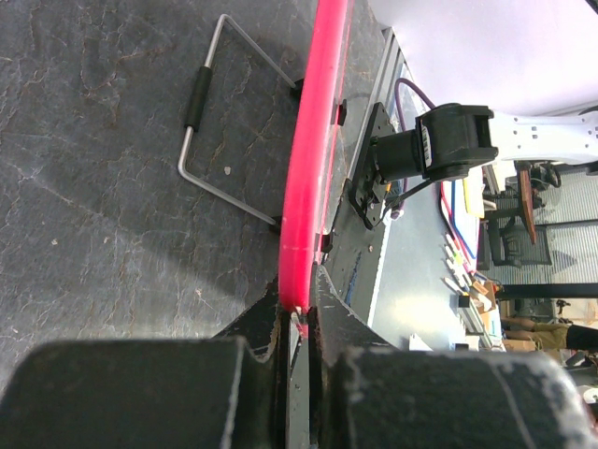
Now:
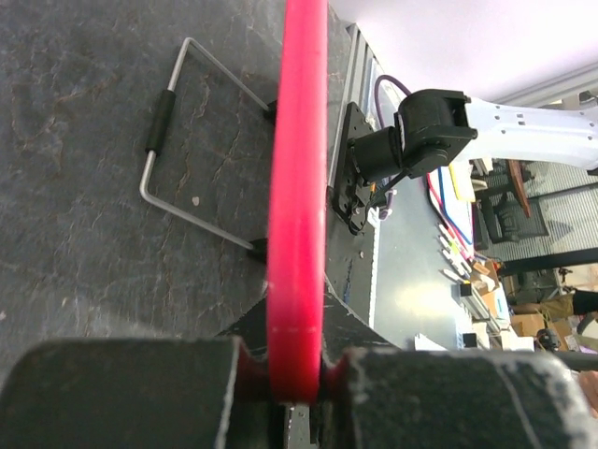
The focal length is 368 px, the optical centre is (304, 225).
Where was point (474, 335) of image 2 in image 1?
[466, 346]
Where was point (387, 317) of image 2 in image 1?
[386, 313]
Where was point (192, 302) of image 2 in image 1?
[214, 263]
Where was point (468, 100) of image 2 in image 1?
[491, 115]
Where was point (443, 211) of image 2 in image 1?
[451, 222]
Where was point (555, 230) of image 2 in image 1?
[558, 261]
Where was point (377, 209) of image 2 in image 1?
[390, 208]
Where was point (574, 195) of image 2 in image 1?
[582, 228]
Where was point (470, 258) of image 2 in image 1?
[472, 272]
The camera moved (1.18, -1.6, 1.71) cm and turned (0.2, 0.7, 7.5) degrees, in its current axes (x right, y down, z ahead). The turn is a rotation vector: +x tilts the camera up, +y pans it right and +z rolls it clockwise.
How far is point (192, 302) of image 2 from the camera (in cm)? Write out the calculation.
Match in image 1: (214, 263)
Lens distortion: small
Corrected for the turn = (214, 263) rotated by (-0.2, -0.7, -7.5) degrees = (215, 276)
Parallax in y = 276 - 302 = -26 px
Pixels from centre = 276 - 225 = 51 px
Depth = (focal length * move down - pixels from centre * move ahead) / parallax = (368 * (-1.6) - 51 * 1.71) / (-26) = (-588.8 - 87.21) / (-26) = -676.01 / (-26) = 26.0 cm
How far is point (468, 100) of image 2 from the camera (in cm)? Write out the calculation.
Match in image 1: (491, 115)
Lens distortion: small
Corrected for the turn = (491, 115) rotated by (-0.2, -0.7, -7.5) degrees = (469, 94)
Parallax in y = 94 - 100 = -6 px, too small to triangulate
Depth: about 41.7 cm
